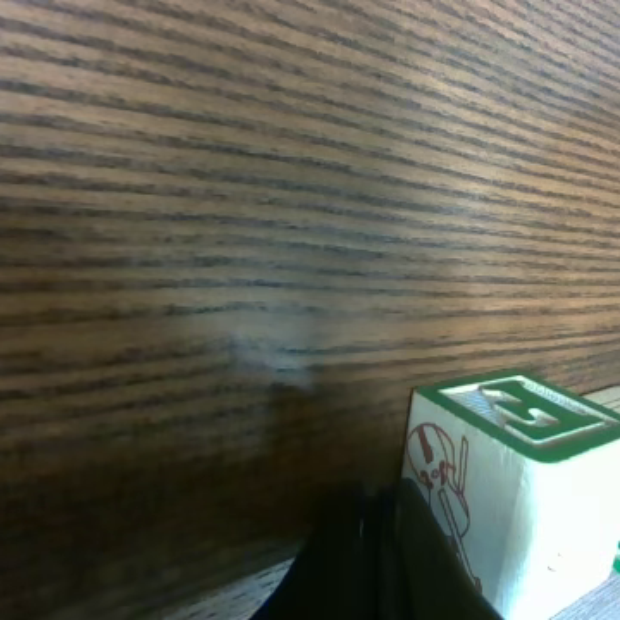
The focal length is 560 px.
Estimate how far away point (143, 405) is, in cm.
7.0
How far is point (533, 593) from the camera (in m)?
0.084
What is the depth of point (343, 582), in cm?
6.2
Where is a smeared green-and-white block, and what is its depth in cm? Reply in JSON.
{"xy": [522, 453], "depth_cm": 7.9}
